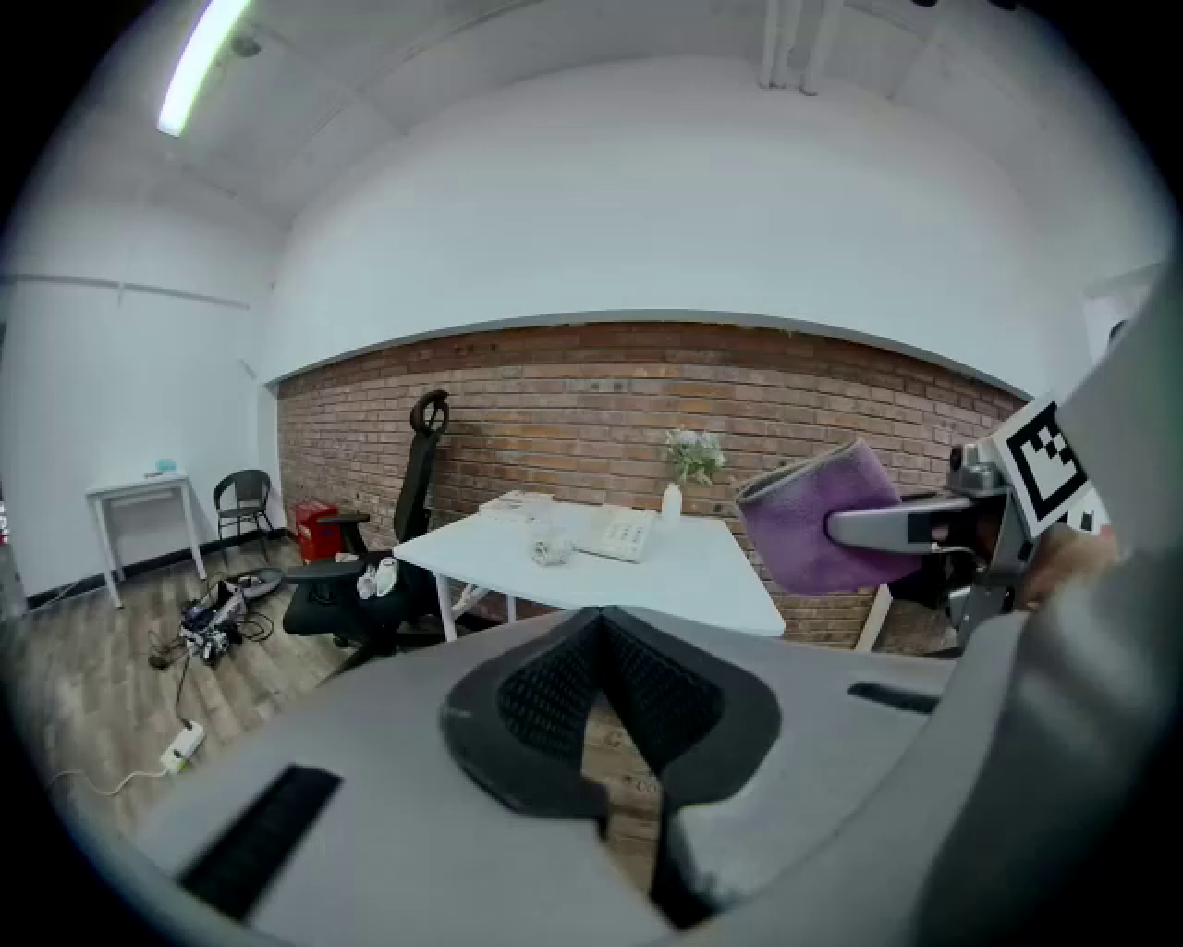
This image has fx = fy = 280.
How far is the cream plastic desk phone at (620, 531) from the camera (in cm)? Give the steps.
True size: about 14.9 cm
Edges: (588, 525), (646, 537)
Apparent size = sqrt((646 - 588)^2 + (537 - 525)^2) = 59 px
Distance from the camera = focal length * true size / apparent size = 280 * 14.9 / 59 = 70.7 cm
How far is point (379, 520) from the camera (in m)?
1.387
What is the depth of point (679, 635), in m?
0.083
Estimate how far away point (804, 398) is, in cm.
83.7
